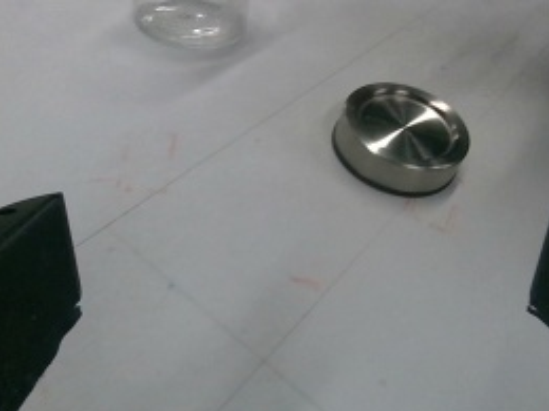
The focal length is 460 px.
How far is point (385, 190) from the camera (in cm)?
24.6
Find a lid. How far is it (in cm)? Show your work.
Location: (400, 138)
Endpoints: (342, 110), (457, 168)
Span in pixels = sqrt((457 - 342)^2 + (168 - 110)^2) = 129 px
Real span ≈ 6.9 cm
Distance = focal length * real span / span in pixels = 460 * 6.9 / 129 = 24.6 cm
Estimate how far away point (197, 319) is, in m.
0.185
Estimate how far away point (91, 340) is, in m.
0.173
